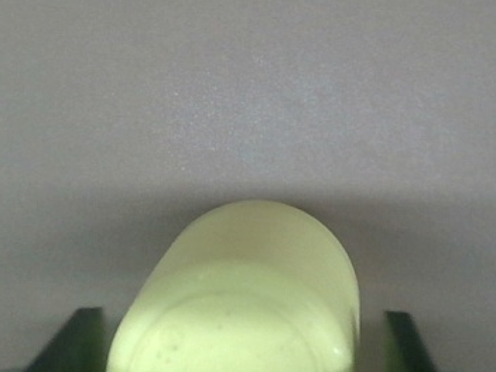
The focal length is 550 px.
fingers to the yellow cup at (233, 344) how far The gap between the jaw tips and the yellow cup at (233, 344) is about 4.7 cm.
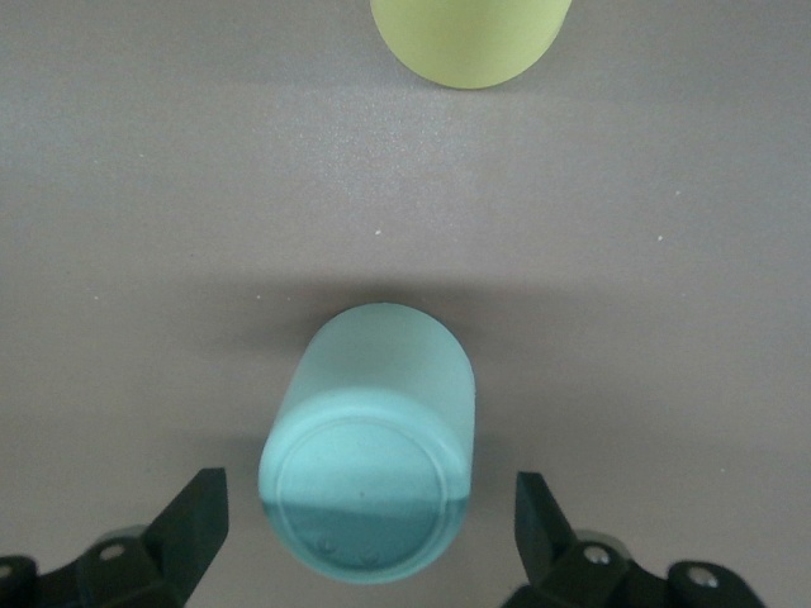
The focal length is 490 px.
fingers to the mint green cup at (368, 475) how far The gap between the jaw tips and the mint green cup at (368, 475) is about 4.5 cm.
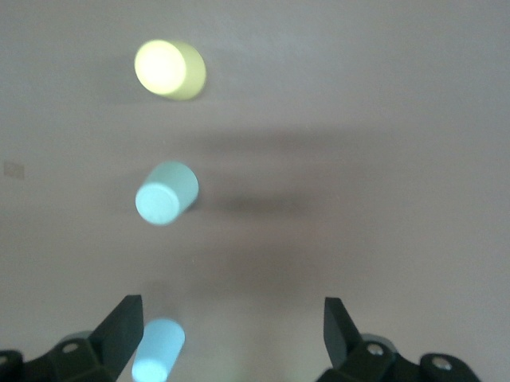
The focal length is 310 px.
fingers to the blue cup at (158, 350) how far The gap between the jaw tips and the blue cup at (158, 350) is about 41.5 cm.
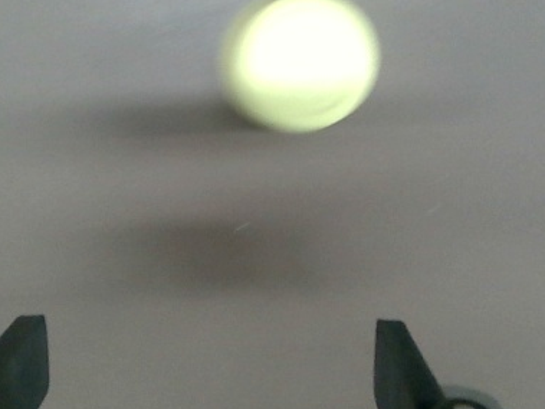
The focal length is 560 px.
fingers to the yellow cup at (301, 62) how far The gap between the jaw tips and the yellow cup at (301, 62) is about 11.3 cm.
